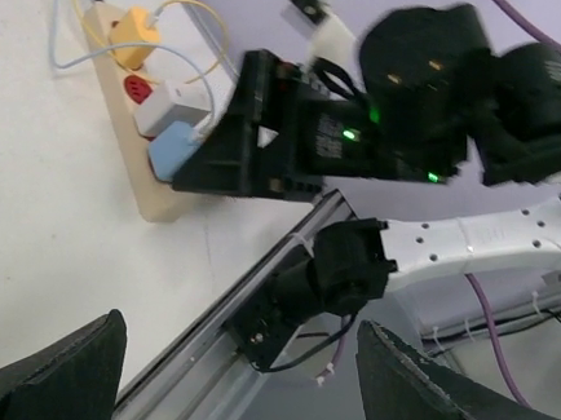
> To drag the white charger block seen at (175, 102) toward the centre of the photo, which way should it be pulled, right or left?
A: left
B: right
B
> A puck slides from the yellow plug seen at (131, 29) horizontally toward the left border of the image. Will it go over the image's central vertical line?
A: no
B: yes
A
